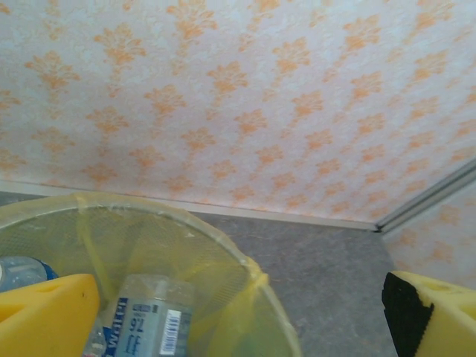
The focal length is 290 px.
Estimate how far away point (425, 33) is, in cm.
39.9
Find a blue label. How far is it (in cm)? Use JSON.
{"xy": [121, 308], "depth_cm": 24.8}
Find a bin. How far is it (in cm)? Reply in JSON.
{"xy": [108, 236], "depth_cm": 24.4}
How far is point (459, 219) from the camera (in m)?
0.699
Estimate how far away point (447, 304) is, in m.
0.068
